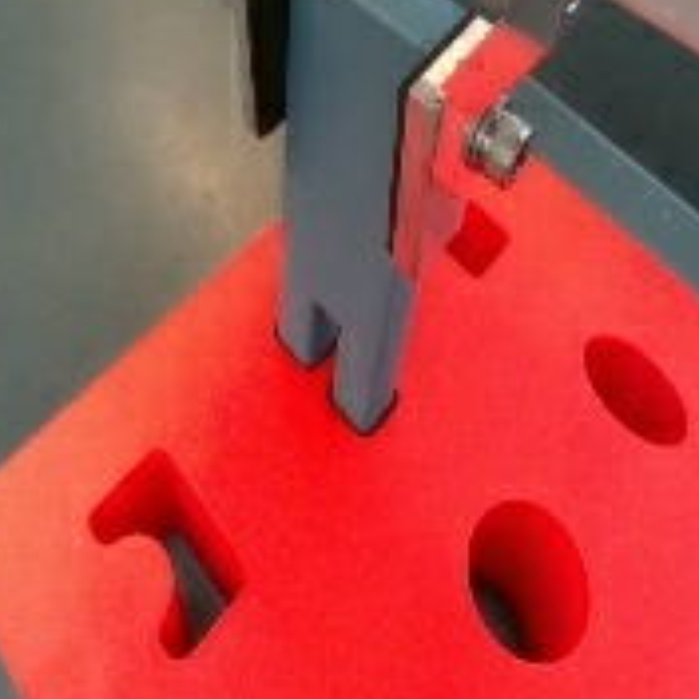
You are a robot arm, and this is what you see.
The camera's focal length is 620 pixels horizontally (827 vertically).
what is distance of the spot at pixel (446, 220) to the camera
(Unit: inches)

Roughly 5.2 inches from the viewpoint.

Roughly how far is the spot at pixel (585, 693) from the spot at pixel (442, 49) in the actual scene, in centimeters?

roughly 13.1 centimeters

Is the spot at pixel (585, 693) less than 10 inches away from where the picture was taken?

Yes.

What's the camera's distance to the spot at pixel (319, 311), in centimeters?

Roughly 18.4 centimeters from the viewpoint.

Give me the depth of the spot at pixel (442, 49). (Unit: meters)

Close to 0.114 meters.

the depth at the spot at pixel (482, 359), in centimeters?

Close to 21.0 centimeters.

